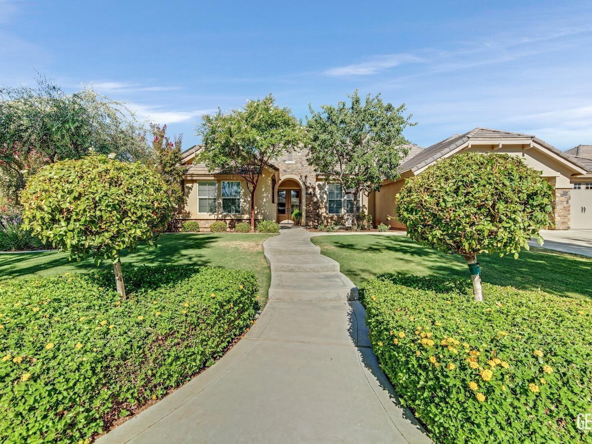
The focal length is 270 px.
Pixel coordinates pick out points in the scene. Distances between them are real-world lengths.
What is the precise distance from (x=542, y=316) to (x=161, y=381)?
405cm

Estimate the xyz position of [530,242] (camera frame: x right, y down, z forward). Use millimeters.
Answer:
(9702, 833, 11542)

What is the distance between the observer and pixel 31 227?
10.7 ft

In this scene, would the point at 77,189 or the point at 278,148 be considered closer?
the point at 77,189

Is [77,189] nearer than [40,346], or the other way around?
[40,346]

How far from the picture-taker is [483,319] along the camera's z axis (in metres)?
2.91

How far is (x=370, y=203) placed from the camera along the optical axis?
20.3 m

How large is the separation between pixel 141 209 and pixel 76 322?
140cm

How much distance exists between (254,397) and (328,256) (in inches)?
248

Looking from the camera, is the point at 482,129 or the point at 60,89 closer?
the point at 60,89

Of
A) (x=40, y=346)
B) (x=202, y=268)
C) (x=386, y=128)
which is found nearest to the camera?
(x=40, y=346)

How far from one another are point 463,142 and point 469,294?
44.4 feet

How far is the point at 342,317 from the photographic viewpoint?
4.71 m

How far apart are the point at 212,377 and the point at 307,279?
3526 mm

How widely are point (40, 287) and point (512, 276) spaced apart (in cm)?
953

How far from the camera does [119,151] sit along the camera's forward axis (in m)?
11.1

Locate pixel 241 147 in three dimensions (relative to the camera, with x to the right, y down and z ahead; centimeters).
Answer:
(-274, -372, 1315)

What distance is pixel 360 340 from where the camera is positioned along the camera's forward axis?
391cm

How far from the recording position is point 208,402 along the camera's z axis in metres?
2.56

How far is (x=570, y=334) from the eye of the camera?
2.48 meters

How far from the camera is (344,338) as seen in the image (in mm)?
3946

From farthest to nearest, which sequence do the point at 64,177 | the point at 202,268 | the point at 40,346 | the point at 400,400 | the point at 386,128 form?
1. the point at 386,128
2. the point at 202,268
3. the point at 64,177
4. the point at 400,400
5. the point at 40,346

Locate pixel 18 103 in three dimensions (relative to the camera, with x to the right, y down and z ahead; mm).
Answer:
(-9426, -4039, 8669)
